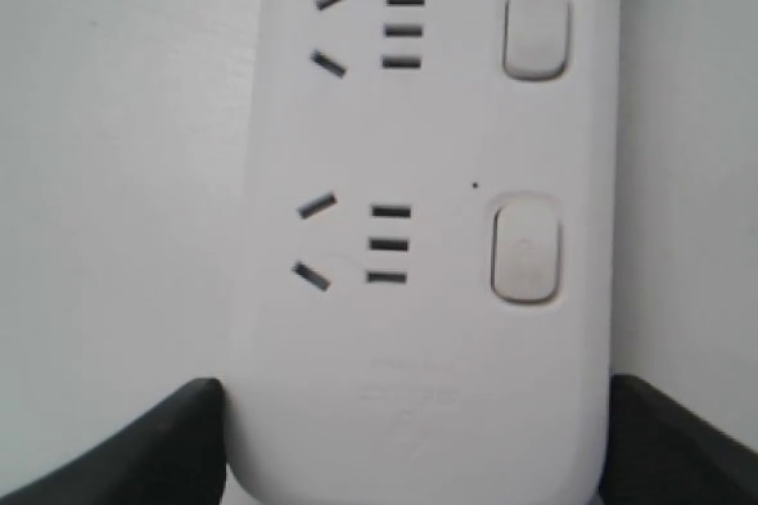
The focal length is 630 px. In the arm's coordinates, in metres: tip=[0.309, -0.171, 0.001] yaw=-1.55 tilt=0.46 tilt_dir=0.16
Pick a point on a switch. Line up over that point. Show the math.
Switch: pixel (537, 25)
Where the gripper would land: (417, 448)
Offset right in the image ≈ 0.023 m
Offset up in the image ≈ 0.080 m
Image right, in the arm's axes = (cos(yaw), sin(yaw)) = (cos(-1.55), sin(-1.55)) = (0.021, -1.000)
Image up, in the arm's axes = (-sin(yaw), cos(yaw)) = (1.000, 0.021)
Move = offset right × image right + offset up × image up = 0.023 × (0.021, -1.000) + 0.080 × (1.000, 0.021) = (0.080, -0.021) m
Target = tip + move = (0.309, -0.171) + (0.080, -0.021) = (0.389, -0.192) m
Length of the move = √(0.080² + (-0.021)²) = 0.083 m
Already lined up (within 0.02 m)? 0.083 ≥ 0.02, so no
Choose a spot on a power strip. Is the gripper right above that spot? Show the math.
Power strip: pixel (418, 375)
Where the gripper would land: (417, 448)
Offset right in the image ≈ 0.000 m
Offset up in the image ≈ 0.014 m
Image right, in the arm's axes = (cos(yaw), sin(yaw)) = (cos(-1.55), sin(-1.55)) = (0.021, -1.000)
Image up, in the arm's axes = (-sin(yaw), cos(yaw)) = (1.000, 0.021)
Move = offset right × image right + offset up × image up = 0.000 × (0.021, -1.000) + 0.014 × (1.000, 0.021) = (0.014, 0.000) m
Target = tip + move = (0.309, -0.171) + (0.014, 0.000) = (0.323, -0.171) m
Length of the move = √(0.014² + 0.000²) = 0.014 m
Lined up (within 0.02 m)? 0.014 < 0.02, so yes
